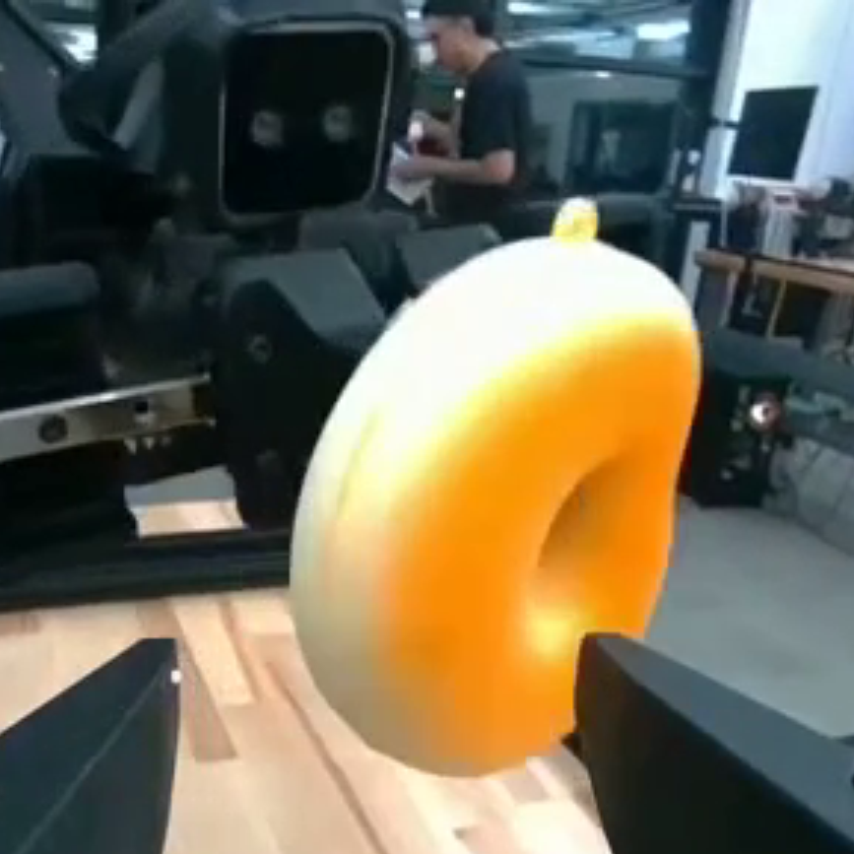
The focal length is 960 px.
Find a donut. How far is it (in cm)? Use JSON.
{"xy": [486, 497], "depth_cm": 11.9}
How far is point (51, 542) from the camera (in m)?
0.206
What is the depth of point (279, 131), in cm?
21.7
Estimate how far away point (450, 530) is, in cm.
11.9
